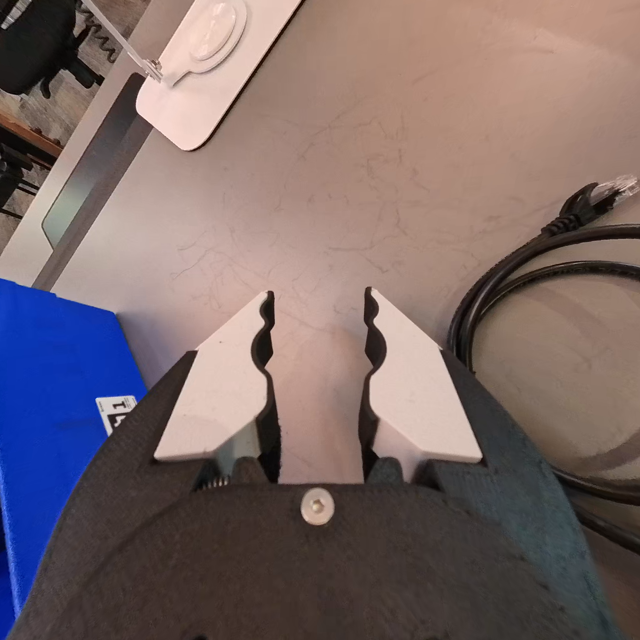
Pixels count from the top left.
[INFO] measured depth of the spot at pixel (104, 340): 24.8 cm.
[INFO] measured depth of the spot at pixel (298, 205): 21.6 cm.
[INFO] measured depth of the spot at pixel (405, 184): 18.3 cm.
